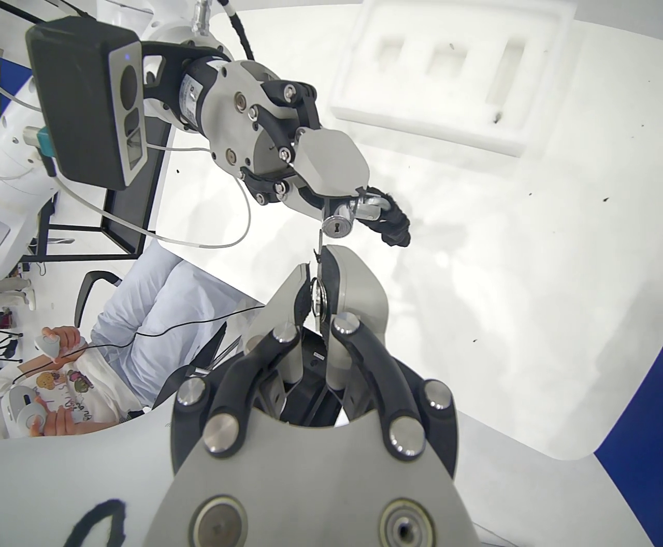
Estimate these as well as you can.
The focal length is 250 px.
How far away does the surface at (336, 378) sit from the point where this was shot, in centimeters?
Somewhere near 9.1cm.
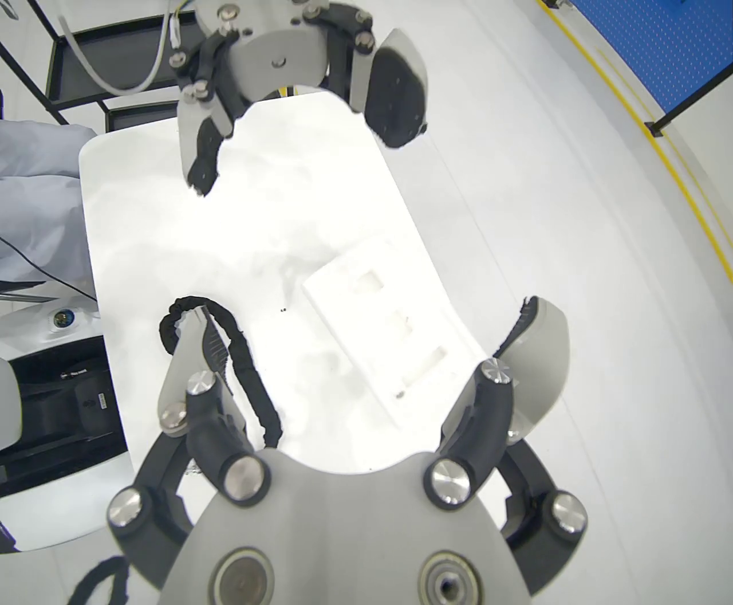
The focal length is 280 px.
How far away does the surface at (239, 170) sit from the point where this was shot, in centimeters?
Somewhere near 54.0cm.
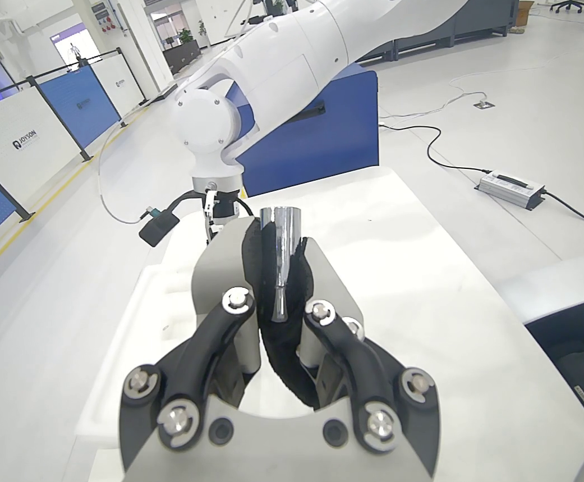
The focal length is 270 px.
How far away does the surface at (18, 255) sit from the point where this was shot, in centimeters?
Somewhere near 211.7cm.
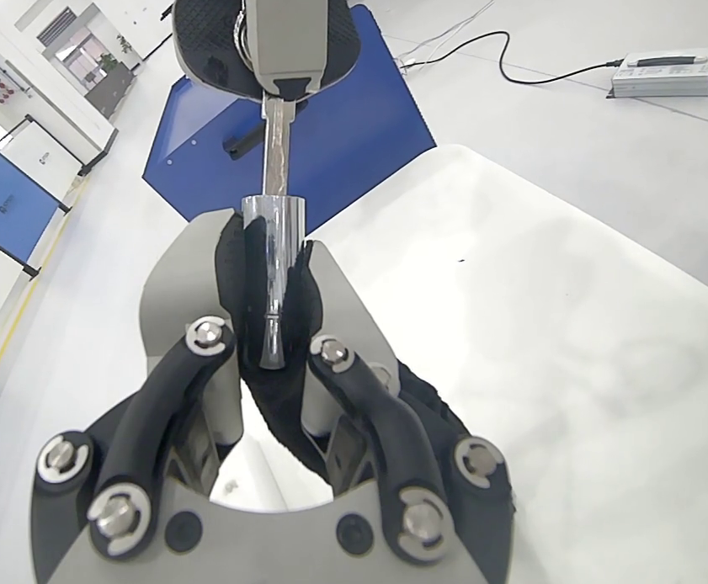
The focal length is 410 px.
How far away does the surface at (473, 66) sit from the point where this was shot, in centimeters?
Somewhere near 186.5cm.
